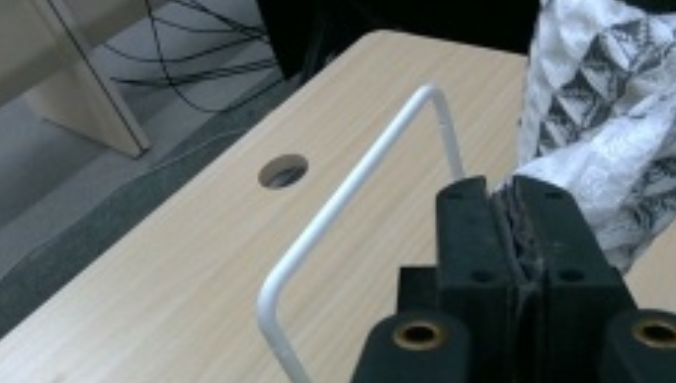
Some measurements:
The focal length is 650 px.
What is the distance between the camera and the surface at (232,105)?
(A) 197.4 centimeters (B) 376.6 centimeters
(A) 197.4 centimeters
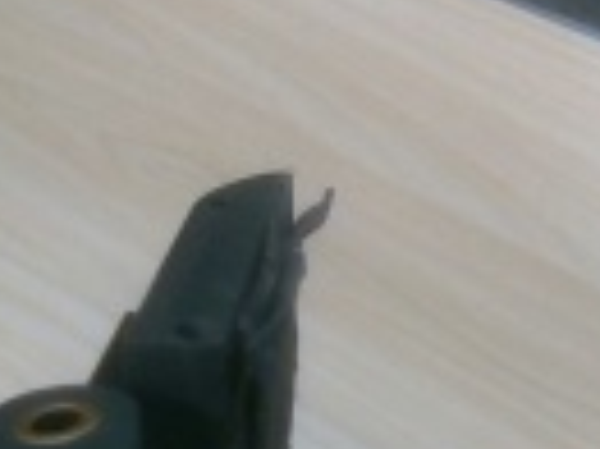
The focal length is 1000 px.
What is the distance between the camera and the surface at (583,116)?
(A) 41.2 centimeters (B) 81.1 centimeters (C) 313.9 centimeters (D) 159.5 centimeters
(A) 41.2 centimeters
